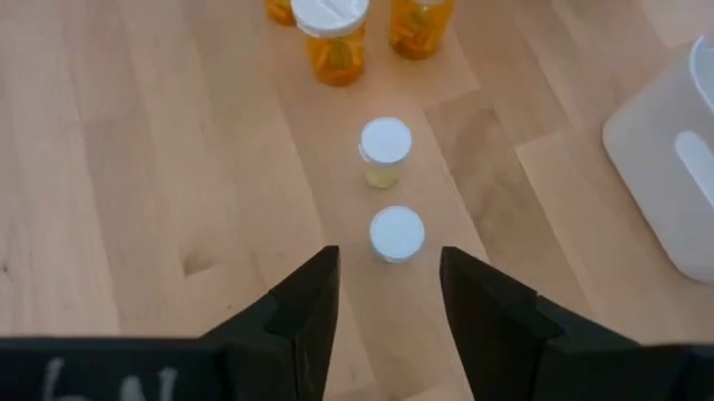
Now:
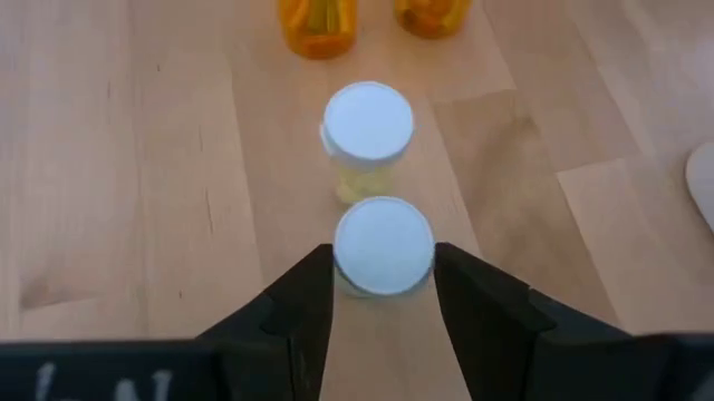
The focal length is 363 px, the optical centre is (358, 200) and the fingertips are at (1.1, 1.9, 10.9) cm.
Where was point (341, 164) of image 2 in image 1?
[373, 166]
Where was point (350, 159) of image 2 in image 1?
[378, 164]
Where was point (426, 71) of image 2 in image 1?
[417, 84]
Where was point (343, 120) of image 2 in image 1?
[371, 141]
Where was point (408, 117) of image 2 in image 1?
[408, 135]
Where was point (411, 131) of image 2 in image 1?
[410, 144]
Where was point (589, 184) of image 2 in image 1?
[537, 152]
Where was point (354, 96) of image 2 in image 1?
[377, 125]
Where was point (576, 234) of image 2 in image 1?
[529, 189]
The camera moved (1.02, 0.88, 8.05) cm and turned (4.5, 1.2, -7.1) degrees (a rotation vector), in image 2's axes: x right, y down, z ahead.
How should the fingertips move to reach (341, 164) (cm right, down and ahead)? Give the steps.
Same point in image 1: (373, 166)
Lens distortion: small
With the camera's turn undone = (373, 166) rotated by (-4.5, -1.2, 7.1) degrees = (368, 196)
Shift in y = 196 - 164 = 32 px
Pixels from centre = 196 - 200 = -4 px
Depth = (focal length × move down - pixels from centre × move ahead) / shift = (363 × 0.88 - (-4) × 8.05) / 32 = (319.44 - (-32.2)) / 32 = 351.64 / 32 = 11.0 cm
Right of the camera = (x - centre x) × depth / focal length = (341 - 358) × 11.0 / 363 = -0.5 cm
Down from the camera = (y - centre y) × depth / focal length = (164 - 200) × 11.0 / 363 = -1.1 cm
Offset = (right, down, depth) - fingertips = (-0.5, -1.1, 11.0) - (1.1, 1.9, 10.9) = (-1.6, -3.0, 0.1) cm
If I closed now, would that point be between the fingertips? no
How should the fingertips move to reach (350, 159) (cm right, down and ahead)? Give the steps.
Same point in image 1: (378, 164)
Lens distortion: small
With the camera's turn undone = (378, 164) rotated by (-4.5, -1.2, 7.1) degrees = (373, 195)
Shift in y = 195 - 159 = 36 px
Pixels from centre = 195 - 200 = -5 px
Depth = (focal length × move down - pixels from centre × move ahead) / shift = (363 × 0.88 - (-5) × 8.05) / 36 = (319.44 - (-40.25)) / 36 = 359.69 / 36 = 10.0 cm
Right of the camera = (x - centre x) × depth / focal length = (350 - 358) × 10.0 / 363 = -0.2 cm
Down from the camera = (y - centre y) × depth / focal length = (159 - 200) × 10.0 / 363 = -1.1 cm
Offset = (right, down, depth) - fingertips = (-0.2, -1.1, 10.0) - (1.1, 1.9, 10.9) = (-1.3, -3.0, -0.9) cm
If I closed now, would that point be between the fingertips? no
